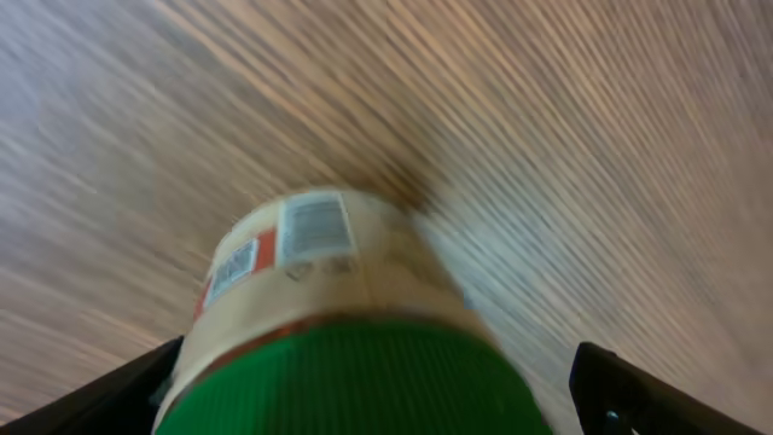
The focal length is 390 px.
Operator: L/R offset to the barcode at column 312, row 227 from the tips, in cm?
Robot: left 1.6 cm
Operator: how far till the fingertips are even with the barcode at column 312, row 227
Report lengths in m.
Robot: 0.008 m
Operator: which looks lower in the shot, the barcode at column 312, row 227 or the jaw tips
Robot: the jaw tips
